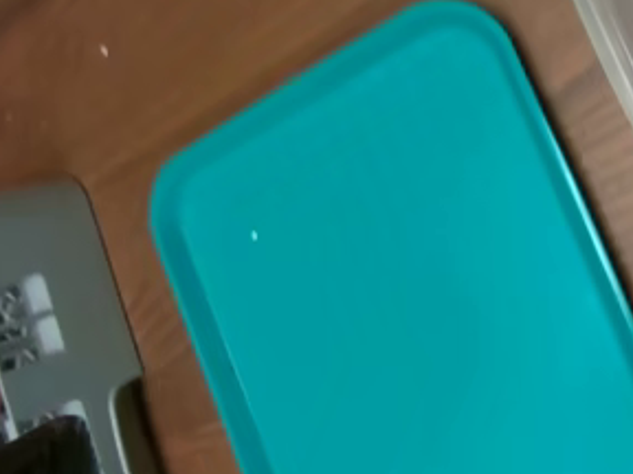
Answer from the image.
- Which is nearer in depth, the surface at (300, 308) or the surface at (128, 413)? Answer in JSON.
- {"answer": "surface at (300, 308)"}
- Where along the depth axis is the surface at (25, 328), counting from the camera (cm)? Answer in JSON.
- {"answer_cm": 54.7}
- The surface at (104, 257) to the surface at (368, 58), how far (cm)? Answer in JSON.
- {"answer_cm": 29.4}
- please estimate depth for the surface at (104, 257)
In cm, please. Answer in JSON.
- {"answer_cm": 60.3}
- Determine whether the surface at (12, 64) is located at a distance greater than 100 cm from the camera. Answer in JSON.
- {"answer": false}
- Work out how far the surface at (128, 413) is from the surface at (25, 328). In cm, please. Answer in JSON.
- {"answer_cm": 10.2}
